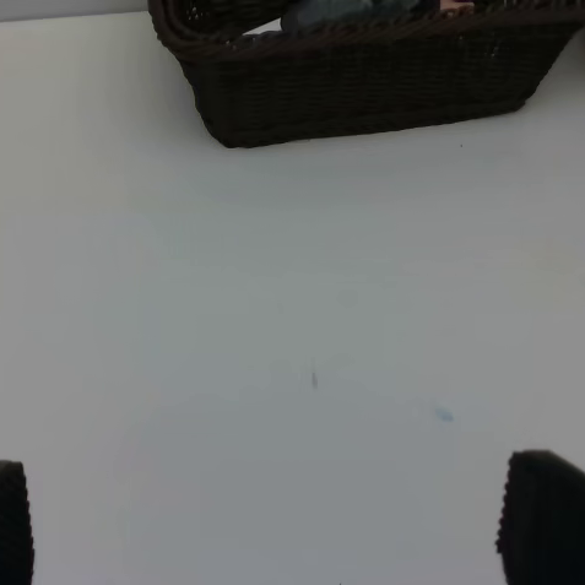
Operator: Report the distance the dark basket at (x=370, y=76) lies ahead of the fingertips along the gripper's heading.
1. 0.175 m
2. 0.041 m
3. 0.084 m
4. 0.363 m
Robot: 4
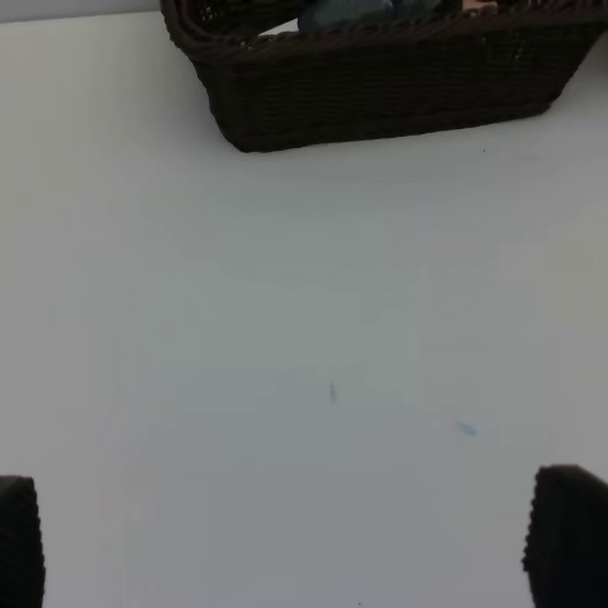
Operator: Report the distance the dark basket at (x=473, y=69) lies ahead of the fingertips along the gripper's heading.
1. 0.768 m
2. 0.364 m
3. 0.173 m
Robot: 2
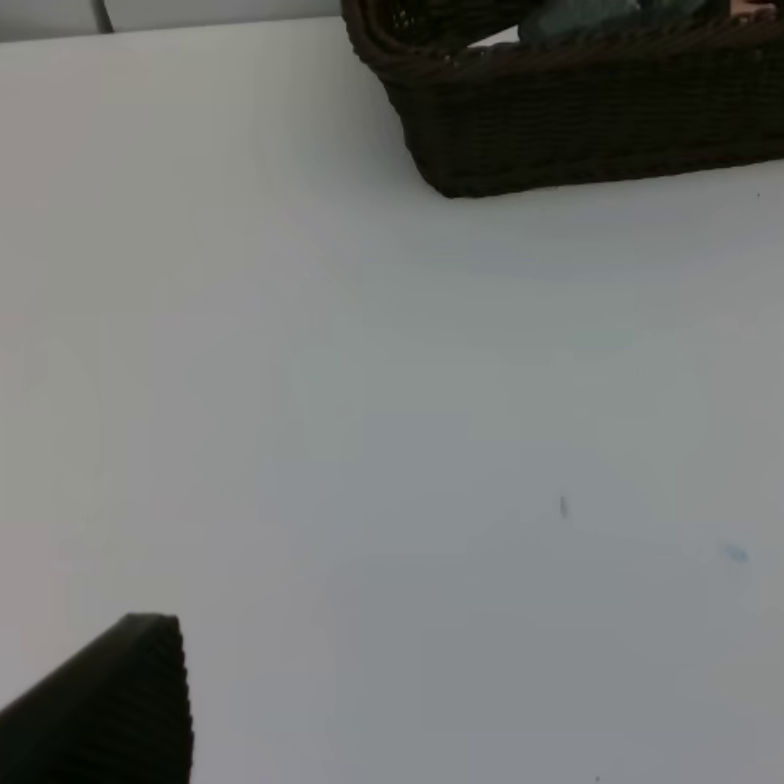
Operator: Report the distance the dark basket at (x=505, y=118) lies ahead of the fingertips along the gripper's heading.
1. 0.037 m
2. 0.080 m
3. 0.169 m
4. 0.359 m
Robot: 4
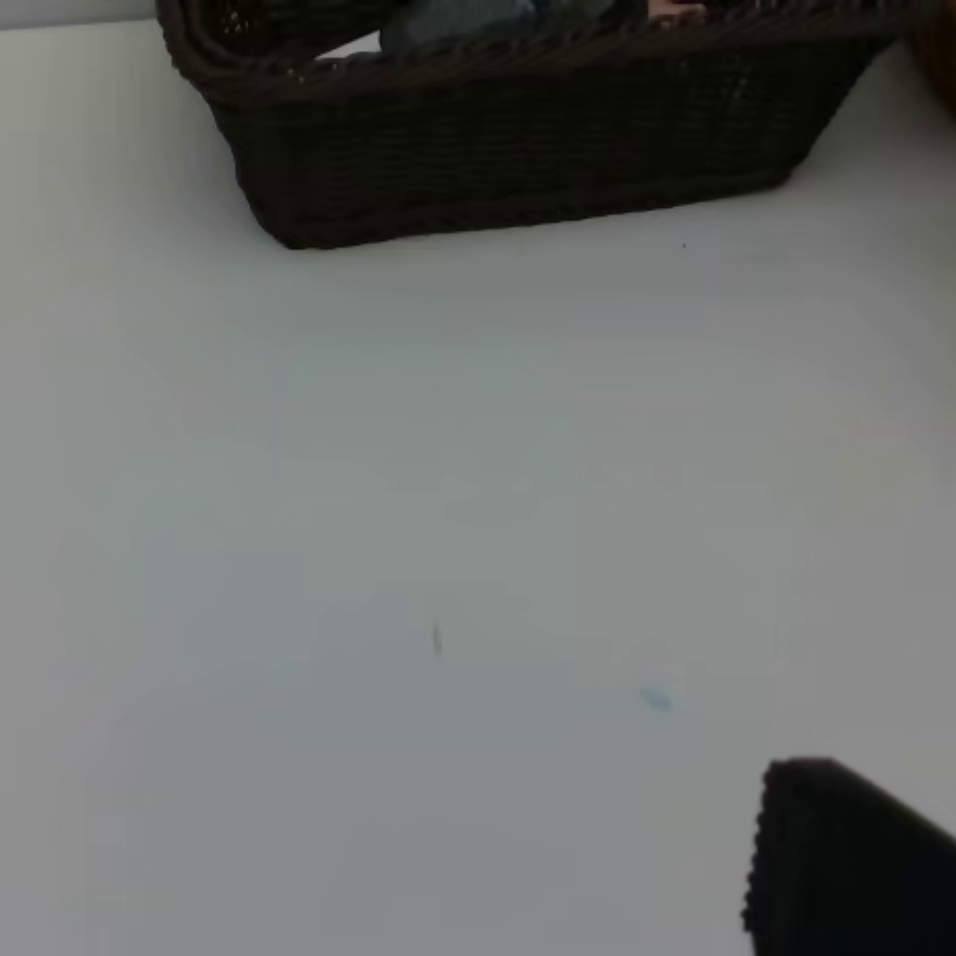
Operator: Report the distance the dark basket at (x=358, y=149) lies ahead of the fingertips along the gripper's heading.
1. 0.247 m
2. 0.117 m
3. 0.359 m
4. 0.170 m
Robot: 3
